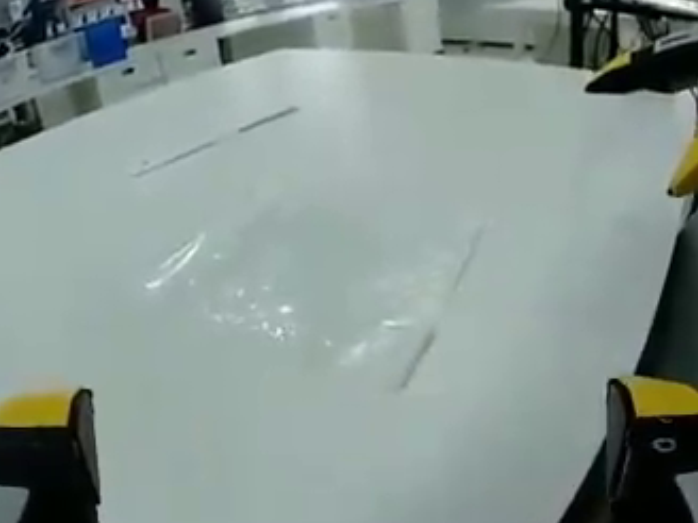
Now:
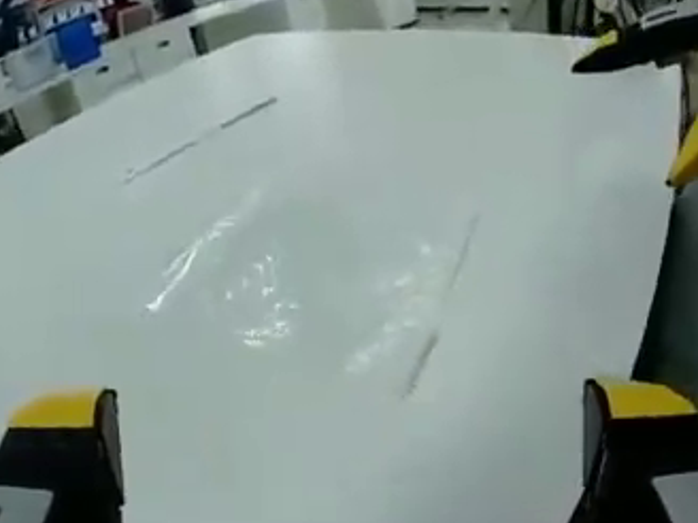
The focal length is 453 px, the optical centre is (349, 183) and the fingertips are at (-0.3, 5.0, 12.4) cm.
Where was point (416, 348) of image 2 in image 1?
[413, 345]
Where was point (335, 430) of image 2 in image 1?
[324, 421]
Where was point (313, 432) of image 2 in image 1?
[302, 422]
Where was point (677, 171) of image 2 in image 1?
[679, 179]
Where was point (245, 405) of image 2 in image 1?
[236, 394]
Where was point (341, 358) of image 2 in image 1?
[338, 352]
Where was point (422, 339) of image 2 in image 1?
[419, 336]
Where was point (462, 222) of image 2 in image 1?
[468, 232]
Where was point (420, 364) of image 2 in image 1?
[416, 360]
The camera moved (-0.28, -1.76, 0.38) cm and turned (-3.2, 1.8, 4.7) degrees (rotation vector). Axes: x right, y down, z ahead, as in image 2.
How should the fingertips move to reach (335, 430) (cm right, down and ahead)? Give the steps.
Same point in image 1: (324, 421)
Lens distortion: too large to triangulate
Depth ~ 21.6 cm
Right of the camera ~ -0.8 cm
Down from the camera ~ 13.2 cm
Offset = (right, down, depth) - fingertips = (-0.8, 13.2, 21.6) - (-0.3, 5.0, 12.4) = (-0.5, 8.2, 9.2) cm
Is that point where the fingertips would close? no
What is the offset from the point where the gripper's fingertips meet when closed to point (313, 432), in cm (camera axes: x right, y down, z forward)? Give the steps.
Same point in image 1: (302, 422)
Lens distortion: too large to triangulate
Depth ~ 21.6 cm
Right of the camera ~ -1.9 cm
Down from the camera ~ 13.4 cm
Offset = (right, down, depth) - fingertips = (-1.9, 13.4, 21.6) - (-0.3, 5.0, 12.4) = (-1.6, 8.4, 9.2) cm
Is that point where the fingertips would close? no
